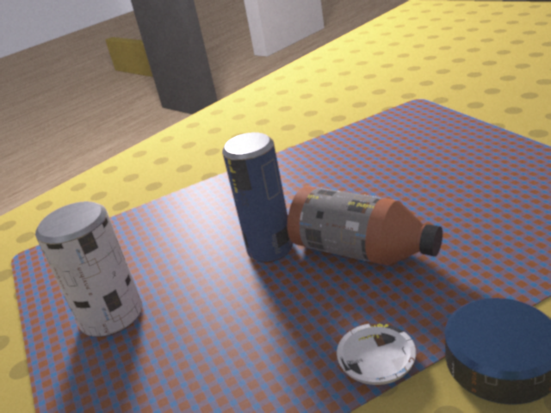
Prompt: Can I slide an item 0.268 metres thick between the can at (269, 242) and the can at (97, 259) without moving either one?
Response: nope

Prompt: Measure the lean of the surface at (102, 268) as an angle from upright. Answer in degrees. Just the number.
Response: 0

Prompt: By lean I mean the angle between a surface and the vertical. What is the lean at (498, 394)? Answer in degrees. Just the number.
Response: 0

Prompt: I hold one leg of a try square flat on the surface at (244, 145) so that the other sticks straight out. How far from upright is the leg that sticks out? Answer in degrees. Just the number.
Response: 0

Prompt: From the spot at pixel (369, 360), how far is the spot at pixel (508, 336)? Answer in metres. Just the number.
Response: 0.111

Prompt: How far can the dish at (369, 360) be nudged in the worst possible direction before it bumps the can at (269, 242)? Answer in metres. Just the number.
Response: 0.142

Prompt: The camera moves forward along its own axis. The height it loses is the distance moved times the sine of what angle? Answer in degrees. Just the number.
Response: 31

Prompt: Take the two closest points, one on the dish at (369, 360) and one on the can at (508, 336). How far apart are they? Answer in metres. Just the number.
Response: 0.023

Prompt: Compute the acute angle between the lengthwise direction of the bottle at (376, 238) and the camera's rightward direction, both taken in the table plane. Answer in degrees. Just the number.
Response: 32

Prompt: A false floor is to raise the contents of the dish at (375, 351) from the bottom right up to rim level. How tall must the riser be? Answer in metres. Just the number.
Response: 0.009

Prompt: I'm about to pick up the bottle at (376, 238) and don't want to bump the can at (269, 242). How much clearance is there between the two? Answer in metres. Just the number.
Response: 0.005

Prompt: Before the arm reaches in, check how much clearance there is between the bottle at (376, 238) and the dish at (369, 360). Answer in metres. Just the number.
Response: 0.076

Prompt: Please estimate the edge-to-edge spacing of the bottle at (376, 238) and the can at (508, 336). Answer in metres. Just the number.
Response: 0.074

